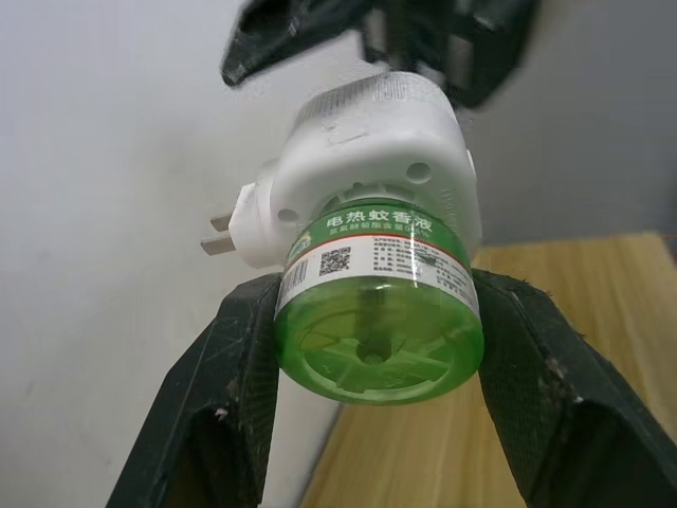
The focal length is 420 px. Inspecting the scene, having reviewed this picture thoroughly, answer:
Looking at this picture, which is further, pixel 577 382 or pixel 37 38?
pixel 37 38

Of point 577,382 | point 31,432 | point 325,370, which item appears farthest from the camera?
point 31,432

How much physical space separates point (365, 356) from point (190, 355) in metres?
0.031

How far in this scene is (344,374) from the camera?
0.273 ft

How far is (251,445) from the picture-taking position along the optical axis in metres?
0.064

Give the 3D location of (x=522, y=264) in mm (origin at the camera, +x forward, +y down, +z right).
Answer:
(518, 12, 231)

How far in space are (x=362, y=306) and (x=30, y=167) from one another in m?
0.182

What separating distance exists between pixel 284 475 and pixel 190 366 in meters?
0.292

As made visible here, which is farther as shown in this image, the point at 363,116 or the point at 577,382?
the point at 363,116

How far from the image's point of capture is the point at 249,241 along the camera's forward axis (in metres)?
0.113

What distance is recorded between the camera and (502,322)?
0.073 metres

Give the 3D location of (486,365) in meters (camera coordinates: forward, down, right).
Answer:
(0.081, 0.022, 0.029)

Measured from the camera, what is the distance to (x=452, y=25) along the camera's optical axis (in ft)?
0.426

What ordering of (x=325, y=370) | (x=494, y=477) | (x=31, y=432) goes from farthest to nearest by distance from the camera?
1. (x=494, y=477)
2. (x=31, y=432)
3. (x=325, y=370)

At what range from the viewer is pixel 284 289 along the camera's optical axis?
82 millimetres

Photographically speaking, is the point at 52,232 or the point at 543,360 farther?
the point at 52,232

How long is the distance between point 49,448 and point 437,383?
179 millimetres

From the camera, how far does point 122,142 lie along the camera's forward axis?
0.729ft

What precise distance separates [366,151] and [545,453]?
0.063 metres

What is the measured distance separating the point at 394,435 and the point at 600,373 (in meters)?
0.320

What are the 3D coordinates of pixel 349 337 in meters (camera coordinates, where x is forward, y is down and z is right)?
(0.076, 0.015, 0.003)

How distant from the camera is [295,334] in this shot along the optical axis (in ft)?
0.253

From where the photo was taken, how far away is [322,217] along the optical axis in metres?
0.086
